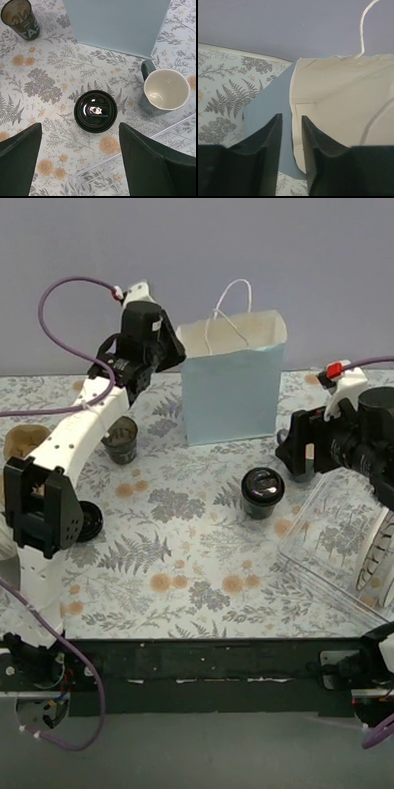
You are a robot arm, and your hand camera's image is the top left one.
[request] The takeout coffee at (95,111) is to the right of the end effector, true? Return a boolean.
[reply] true
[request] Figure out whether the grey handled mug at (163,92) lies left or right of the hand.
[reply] right
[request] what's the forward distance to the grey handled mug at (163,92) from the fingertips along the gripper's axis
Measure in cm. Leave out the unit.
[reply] 17.4
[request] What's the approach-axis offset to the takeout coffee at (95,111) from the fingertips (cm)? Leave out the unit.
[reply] 12.6
